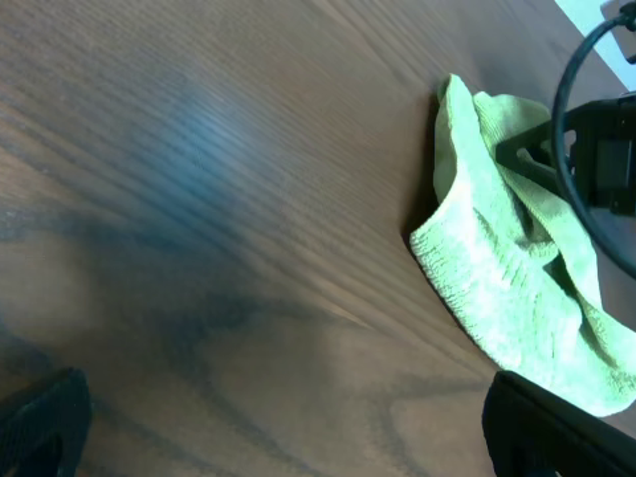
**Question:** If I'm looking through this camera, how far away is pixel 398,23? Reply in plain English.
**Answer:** Depth: 330 mm.

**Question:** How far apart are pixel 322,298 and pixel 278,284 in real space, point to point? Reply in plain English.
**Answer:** They're about 26 mm apart.

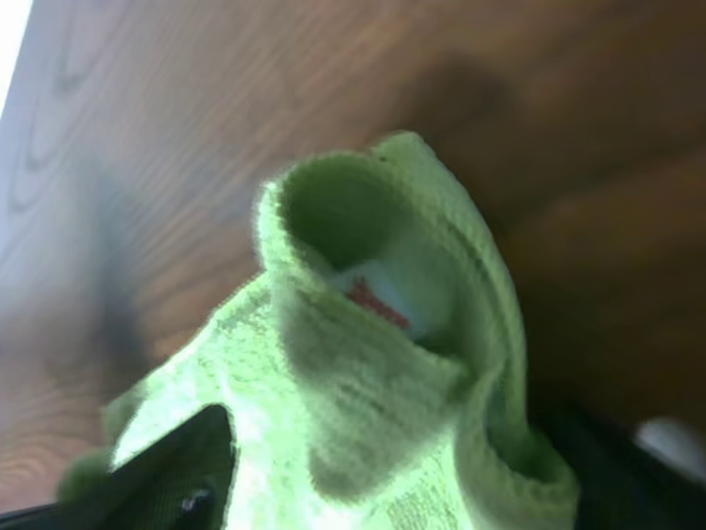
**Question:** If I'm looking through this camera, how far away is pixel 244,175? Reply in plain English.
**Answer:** Depth: 172 mm.

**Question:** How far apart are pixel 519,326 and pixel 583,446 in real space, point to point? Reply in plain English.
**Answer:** They're about 23 mm apart.

